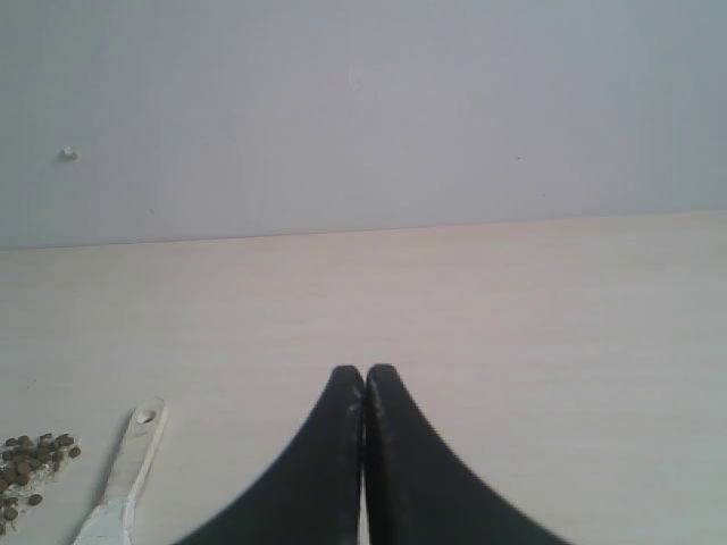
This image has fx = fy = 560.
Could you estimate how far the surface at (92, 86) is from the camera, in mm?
The range from the camera to the surface at (92, 86) is 650 mm.

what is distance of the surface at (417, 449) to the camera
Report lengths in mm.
By my estimate, the surface at (417, 449) is 83 mm from the camera.

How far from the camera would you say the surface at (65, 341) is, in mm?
Relative to the camera, the surface at (65, 341) sits at a depth of 548 mm.

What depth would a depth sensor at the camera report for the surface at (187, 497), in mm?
Measured from the camera, the surface at (187, 497) is 360 mm away.

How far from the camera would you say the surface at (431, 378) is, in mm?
Looking through the camera, the surface at (431, 378) is about 436 mm away.

